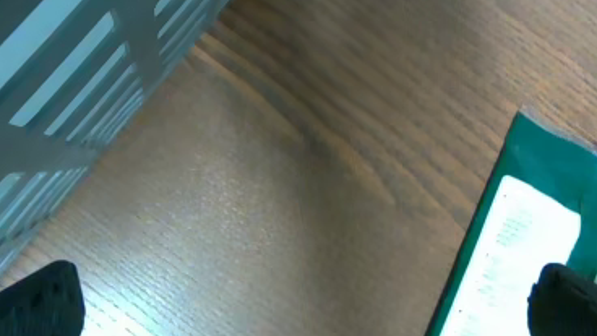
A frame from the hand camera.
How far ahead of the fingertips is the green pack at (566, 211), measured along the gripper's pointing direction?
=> 17.5 centimeters
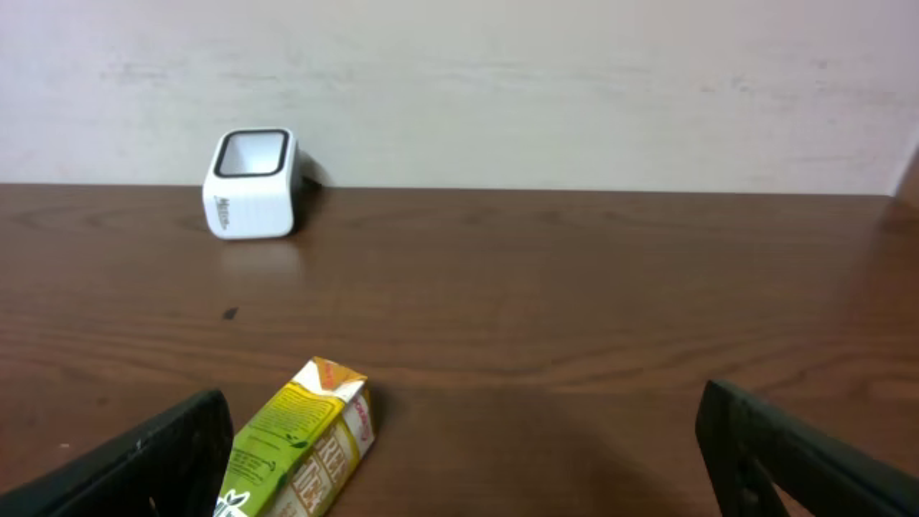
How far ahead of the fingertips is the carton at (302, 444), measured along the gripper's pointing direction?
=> 8.5 centimeters
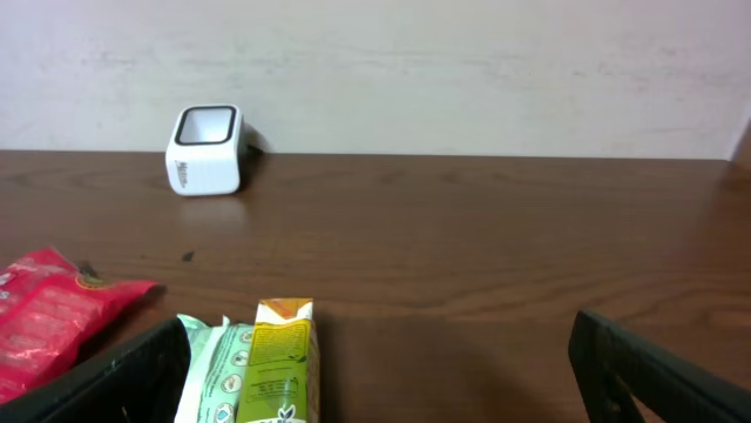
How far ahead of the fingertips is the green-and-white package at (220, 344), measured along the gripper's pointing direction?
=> 12.2 centimeters
